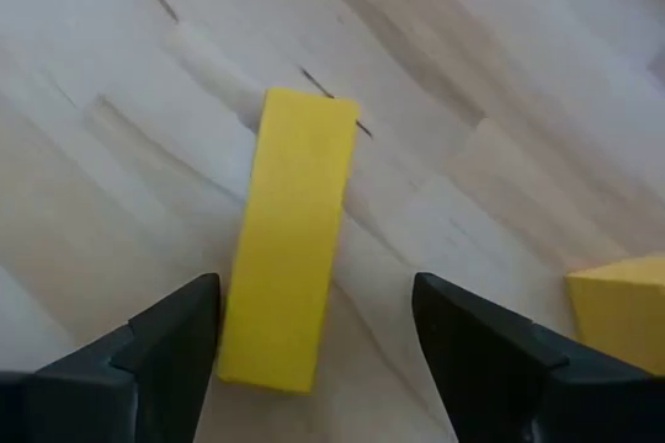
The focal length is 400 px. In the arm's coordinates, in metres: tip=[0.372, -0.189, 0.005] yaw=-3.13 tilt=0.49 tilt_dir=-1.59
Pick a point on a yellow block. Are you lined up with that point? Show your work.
Yellow block: at (277, 295)
Spot straight below the gripper: (315, 290)
Offset right in the image: about -0.010 m
Offset up in the image: about -0.001 m
Image right, in the arm's axes = (cos(yaw), sin(yaw)) = (cos(-3.13), sin(-3.13)) = (-1.000, -0.012)
Image up, in the arm's axes = (-sin(yaw), cos(yaw)) = (0.012, -1.000)
Move = offset right * image right + offset up * image up = -0.010 * (-1.000, -0.012) + (-0.001) * (0.012, -1.000) = (0.010, 0.001) m
New position = tip + move = (0.372, -0.189) + (0.010, 0.001) = (0.382, -0.188) m
Length of the move = sqrt(0.010^2 + 0.001^2) = 0.010 m
Lined up (within 0.02 m)? 0.010 < 0.02, so yes
